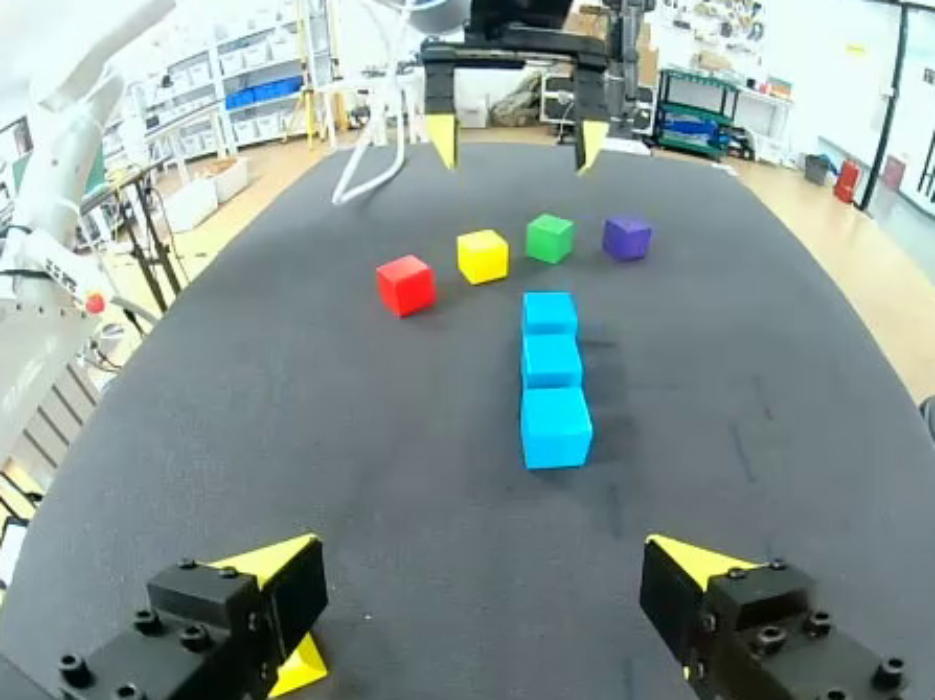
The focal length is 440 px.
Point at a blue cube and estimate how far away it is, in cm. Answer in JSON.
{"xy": [557, 425], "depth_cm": 20.7}
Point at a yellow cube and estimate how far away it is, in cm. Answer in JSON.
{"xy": [482, 251], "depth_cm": 32.4}
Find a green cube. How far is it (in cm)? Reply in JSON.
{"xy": [549, 230], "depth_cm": 34.8}
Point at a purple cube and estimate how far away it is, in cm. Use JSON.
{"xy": [626, 237], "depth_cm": 35.6}
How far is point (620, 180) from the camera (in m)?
0.521
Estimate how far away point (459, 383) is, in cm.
26.6
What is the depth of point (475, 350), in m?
0.287
